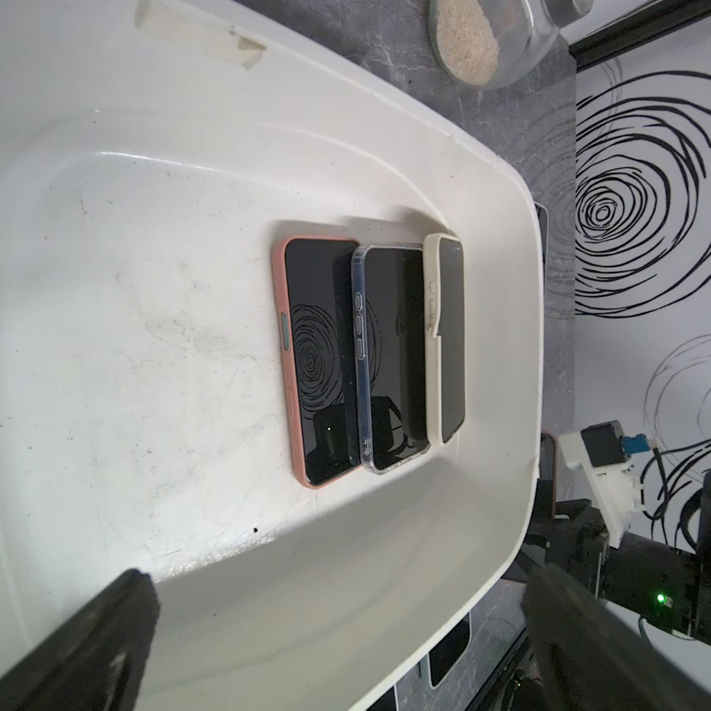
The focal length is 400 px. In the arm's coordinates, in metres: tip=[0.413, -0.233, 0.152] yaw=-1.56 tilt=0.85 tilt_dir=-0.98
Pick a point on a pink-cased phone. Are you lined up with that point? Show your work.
Pink-cased phone: pixel (281, 245)
Going straight down, the gripper lands at: (147, 460)
Offset right in the picture ≈ 0.072 m
Offset up in the picture ≈ 0.106 m
Picture right, in the arm's axes = (cos(yaw), sin(yaw)) = (cos(-1.56), sin(-1.56)) = (0.011, -1.000)
Picture up, in the arm's axes = (-sin(yaw), cos(yaw)) = (1.000, 0.011)
Move = offset right × picture right + offset up × picture up = 0.072 × (0.011, -1.000) + 0.106 × (1.000, 0.011) = (0.107, -0.071) m
Goal = tip + move = (0.413, -0.233) + (0.107, -0.071) = (0.520, -0.304) m
Distance to move = √(0.107² + (-0.071)²) = 0.128 m
Lined up (within 0.02 m)? 0.128 ≥ 0.02, so no
